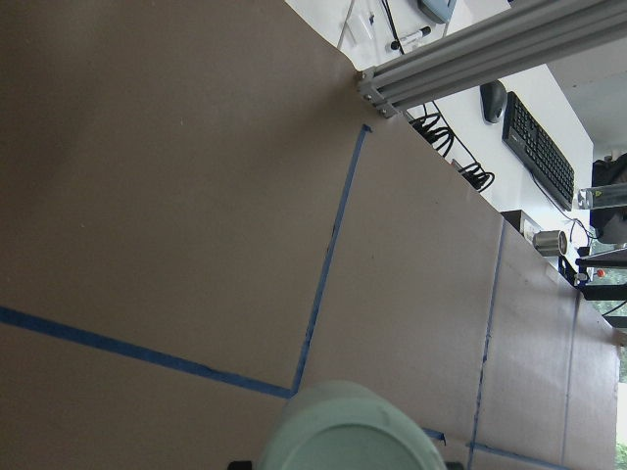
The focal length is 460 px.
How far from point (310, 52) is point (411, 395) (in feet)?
1.490

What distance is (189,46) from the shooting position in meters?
0.421

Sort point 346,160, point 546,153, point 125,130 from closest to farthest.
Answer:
point 125,130, point 346,160, point 546,153

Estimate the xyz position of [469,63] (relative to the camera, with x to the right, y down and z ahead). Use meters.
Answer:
(0.167, -0.188, 0.489)

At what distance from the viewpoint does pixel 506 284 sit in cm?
82.7

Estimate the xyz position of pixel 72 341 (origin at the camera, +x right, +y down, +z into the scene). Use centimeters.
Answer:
(-17.7, 7.6, 33.5)

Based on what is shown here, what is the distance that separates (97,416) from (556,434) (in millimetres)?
941

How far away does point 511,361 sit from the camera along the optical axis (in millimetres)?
821

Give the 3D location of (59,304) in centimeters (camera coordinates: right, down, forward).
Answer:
(-18.5, 4.8, 33.1)

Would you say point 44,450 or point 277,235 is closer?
point 44,450

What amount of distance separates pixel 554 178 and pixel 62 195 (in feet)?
4.163

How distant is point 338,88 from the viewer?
0.556 m

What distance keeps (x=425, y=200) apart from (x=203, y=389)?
418mm

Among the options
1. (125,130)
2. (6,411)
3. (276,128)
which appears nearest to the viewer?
(6,411)

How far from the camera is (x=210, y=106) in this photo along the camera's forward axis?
0.431 metres

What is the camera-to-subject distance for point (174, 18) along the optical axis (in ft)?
1.355

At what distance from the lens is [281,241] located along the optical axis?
47.7cm

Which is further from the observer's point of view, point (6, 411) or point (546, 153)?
point (546, 153)

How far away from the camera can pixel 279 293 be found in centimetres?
47.0

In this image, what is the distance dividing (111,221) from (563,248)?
96.3 centimetres

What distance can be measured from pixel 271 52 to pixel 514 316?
25.43 inches

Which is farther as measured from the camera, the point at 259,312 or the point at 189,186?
the point at 259,312

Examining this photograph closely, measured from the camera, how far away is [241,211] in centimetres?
44.5
